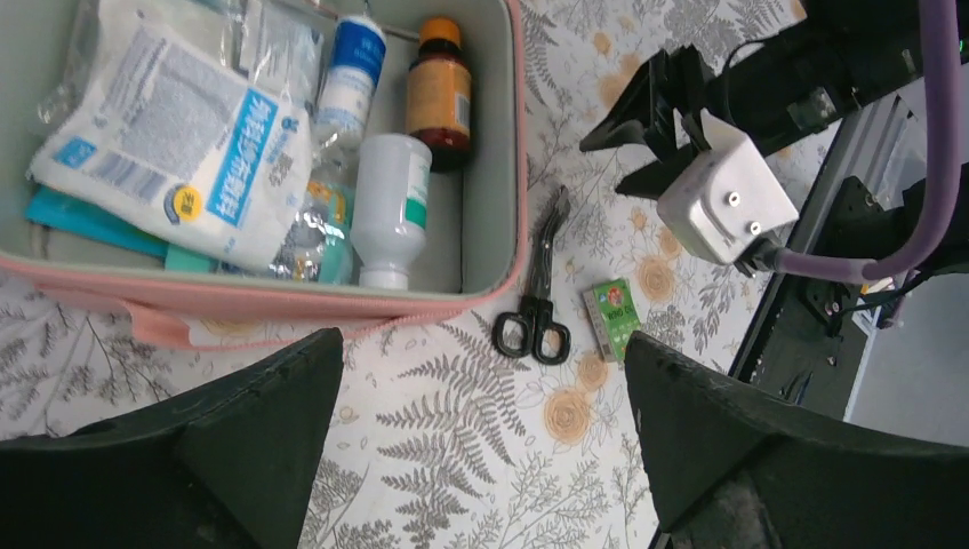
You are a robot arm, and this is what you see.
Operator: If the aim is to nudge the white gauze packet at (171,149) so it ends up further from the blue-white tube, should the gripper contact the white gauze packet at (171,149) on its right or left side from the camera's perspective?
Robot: right
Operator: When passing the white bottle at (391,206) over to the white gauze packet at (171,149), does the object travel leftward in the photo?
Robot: yes
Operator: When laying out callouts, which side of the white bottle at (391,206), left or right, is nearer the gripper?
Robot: right
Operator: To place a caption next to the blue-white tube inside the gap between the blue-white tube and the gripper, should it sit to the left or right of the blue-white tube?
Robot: right
